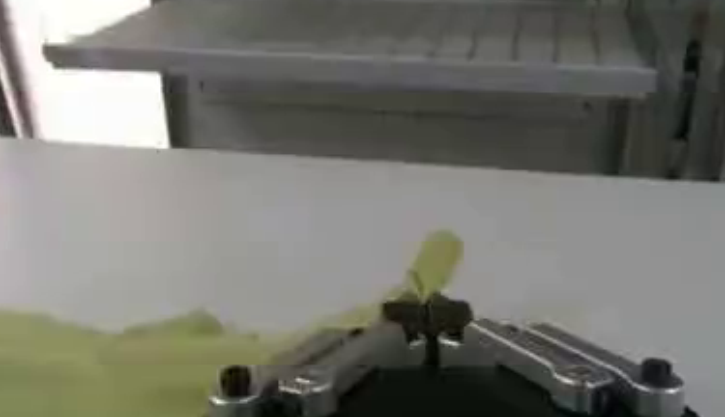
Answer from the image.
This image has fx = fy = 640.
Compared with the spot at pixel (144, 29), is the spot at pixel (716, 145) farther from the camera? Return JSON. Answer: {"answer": false}
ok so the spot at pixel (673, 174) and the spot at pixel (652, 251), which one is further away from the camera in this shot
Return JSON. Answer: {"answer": "spot at pixel (673, 174)"}
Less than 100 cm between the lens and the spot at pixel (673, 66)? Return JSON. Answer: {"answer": true}
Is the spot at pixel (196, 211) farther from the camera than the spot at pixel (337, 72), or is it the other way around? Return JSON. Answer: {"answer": "spot at pixel (337, 72)"}
